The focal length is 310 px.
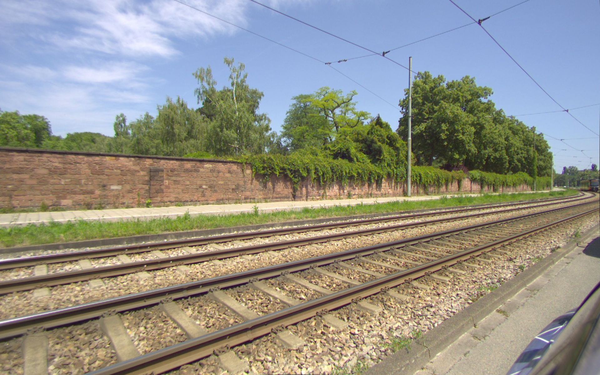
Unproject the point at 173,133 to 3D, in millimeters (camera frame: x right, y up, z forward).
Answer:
(-17216, 6799, 43628)

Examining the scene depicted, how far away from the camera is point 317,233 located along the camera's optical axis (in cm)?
930

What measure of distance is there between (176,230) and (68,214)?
16.8 ft

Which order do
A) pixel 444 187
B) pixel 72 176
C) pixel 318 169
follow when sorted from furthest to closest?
pixel 444 187 > pixel 318 169 > pixel 72 176

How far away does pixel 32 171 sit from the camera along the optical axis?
10.6m

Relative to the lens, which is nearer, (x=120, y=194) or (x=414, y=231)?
(x=414, y=231)

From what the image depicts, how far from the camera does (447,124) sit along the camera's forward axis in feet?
124

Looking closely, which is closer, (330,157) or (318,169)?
(318,169)

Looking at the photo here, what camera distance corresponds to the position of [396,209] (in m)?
14.6

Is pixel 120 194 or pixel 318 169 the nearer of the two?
pixel 120 194

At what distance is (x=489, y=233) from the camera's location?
968 cm

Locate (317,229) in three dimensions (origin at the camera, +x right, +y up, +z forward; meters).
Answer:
(0.68, -1.42, 10.01)

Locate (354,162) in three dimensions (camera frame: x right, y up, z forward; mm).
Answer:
(4220, 1502, 22198)

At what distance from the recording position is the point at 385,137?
25.0m

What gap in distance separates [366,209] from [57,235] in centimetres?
1062

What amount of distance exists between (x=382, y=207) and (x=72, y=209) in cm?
1273

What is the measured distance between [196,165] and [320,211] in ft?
20.5

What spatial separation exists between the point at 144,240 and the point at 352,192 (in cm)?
1623

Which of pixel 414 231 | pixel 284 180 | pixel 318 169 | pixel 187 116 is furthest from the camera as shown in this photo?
pixel 187 116

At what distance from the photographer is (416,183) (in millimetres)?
28560

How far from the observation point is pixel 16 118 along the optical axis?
5731 centimetres

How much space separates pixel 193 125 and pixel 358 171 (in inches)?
1073

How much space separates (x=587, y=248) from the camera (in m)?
7.25
